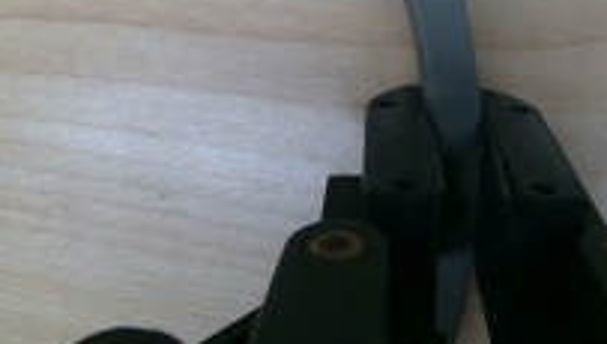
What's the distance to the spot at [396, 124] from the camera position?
8.1 centimeters
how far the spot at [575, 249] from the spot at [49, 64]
9.2 centimeters
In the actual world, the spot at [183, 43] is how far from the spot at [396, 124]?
4.7 centimeters
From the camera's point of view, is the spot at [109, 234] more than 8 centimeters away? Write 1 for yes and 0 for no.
1
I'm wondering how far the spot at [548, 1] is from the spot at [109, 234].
8.8 centimeters
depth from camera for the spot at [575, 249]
6.9 centimeters
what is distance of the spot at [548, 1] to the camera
9.7 centimeters
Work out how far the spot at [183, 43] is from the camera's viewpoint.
11.2 centimeters
